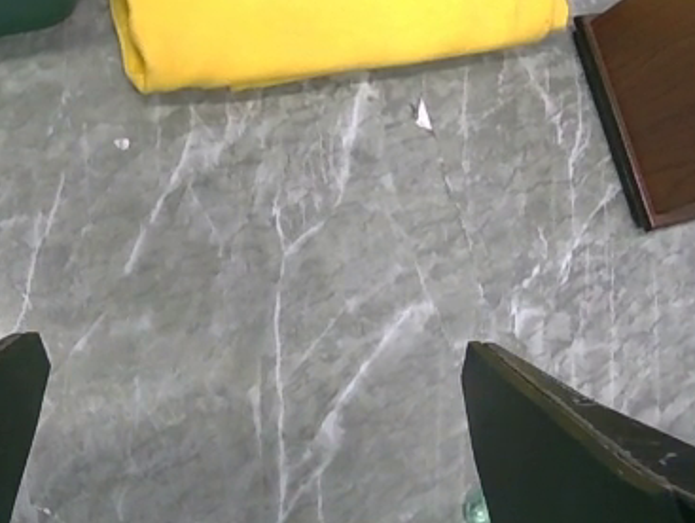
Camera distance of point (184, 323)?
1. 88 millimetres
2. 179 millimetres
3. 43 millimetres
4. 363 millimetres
4. 363 millimetres
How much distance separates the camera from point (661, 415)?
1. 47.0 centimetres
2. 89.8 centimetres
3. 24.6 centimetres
1. 47.0 centimetres
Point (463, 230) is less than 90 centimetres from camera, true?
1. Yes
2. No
1. Yes
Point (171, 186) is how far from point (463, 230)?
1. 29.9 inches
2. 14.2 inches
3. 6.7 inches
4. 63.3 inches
3. 6.7 inches
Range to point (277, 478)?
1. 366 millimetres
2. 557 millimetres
1. 366 millimetres
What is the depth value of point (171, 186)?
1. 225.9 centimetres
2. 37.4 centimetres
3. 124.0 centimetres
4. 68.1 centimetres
2. 37.4 centimetres
